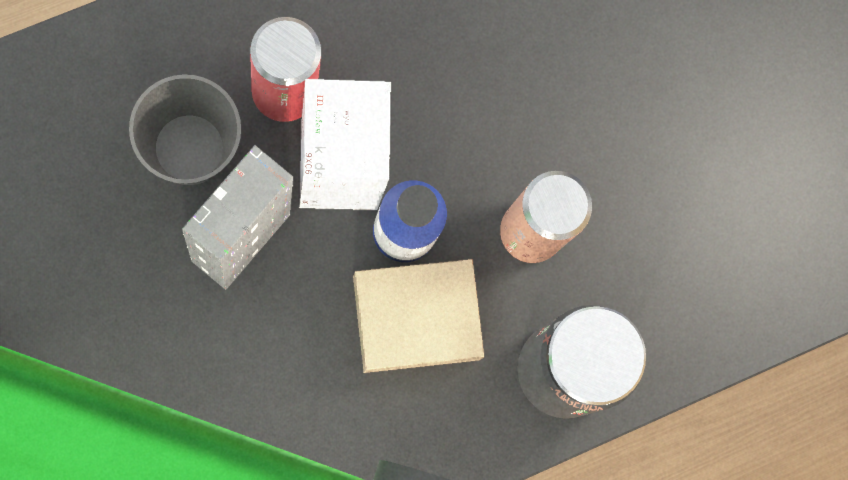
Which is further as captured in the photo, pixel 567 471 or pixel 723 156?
pixel 567 471

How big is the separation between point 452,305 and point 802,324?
0.299 m

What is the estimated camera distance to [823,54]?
1.480 metres

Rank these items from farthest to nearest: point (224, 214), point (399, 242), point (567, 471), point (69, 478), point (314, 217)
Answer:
point (567, 471) > point (314, 217) > point (399, 242) > point (224, 214) > point (69, 478)

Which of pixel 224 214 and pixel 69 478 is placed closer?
pixel 69 478

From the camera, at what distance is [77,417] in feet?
2.829

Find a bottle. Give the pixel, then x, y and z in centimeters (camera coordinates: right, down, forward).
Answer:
(409, 221), at (-1.1, -1.4, 129.5)

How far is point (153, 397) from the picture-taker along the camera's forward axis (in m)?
1.386

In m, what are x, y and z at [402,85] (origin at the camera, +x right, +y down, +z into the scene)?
(-0.018, -0.129, 1.443)

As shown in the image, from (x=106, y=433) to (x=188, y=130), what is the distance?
0.583m

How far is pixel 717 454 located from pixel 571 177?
1.038 meters

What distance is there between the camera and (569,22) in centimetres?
146.4

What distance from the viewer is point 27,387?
2.815ft

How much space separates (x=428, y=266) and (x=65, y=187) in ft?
0.989

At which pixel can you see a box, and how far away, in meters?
(239, 217), 1.240 meters

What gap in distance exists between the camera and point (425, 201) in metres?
1.299

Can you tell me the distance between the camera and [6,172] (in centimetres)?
140.2

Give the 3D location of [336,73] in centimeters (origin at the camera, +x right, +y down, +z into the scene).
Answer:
(-7.3, -13.8, 143.9)

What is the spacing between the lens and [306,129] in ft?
4.224
